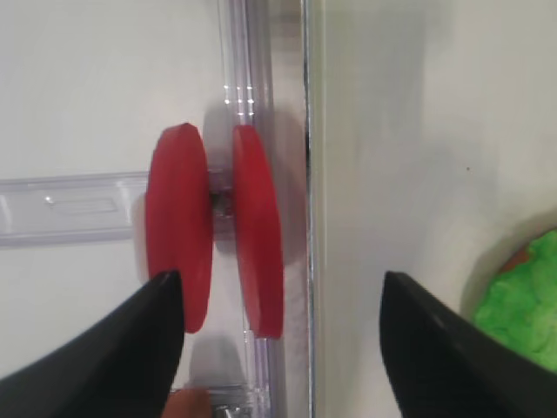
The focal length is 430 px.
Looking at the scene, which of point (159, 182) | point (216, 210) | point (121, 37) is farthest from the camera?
point (216, 210)

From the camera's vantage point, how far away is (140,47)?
0.637ft

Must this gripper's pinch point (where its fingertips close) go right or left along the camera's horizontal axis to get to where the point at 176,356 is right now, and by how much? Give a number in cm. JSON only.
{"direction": "left", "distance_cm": 2.8}

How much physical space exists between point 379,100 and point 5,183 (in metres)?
0.18

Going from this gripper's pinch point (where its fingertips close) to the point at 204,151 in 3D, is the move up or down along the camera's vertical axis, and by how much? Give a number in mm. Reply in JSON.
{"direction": "up", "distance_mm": 45}

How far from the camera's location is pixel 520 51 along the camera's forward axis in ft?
0.64

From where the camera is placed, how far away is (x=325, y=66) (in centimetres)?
19.8

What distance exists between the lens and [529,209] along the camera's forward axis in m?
0.22

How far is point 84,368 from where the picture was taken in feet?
0.23

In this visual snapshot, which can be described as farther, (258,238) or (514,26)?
(514,26)

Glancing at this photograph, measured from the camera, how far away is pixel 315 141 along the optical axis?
20.8 centimetres

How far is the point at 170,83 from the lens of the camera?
19.8cm

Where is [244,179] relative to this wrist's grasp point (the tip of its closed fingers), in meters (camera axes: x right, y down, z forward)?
(-0.013, -0.031, 0.023)

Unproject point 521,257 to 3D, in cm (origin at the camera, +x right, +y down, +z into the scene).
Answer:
(11.8, 3.3, 20.9)

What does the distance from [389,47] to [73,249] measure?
184 mm

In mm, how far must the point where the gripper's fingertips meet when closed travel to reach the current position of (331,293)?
116

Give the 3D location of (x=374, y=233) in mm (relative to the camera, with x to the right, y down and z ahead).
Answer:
(49, 23, 221)

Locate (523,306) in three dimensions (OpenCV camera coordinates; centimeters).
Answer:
(11.9, 5.7, 21.0)

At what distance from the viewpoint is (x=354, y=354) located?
0.24 m

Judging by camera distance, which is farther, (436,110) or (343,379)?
(343,379)

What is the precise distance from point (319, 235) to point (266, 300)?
0.09 m

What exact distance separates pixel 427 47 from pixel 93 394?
0.19 m

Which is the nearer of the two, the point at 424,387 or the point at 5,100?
the point at 424,387

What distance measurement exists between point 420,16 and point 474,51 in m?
0.03

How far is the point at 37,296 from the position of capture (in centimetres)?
22.7

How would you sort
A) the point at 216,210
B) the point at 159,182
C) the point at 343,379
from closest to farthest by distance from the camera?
the point at 159,182 < the point at 216,210 < the point at 343,379

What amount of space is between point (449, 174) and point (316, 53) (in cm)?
8.9
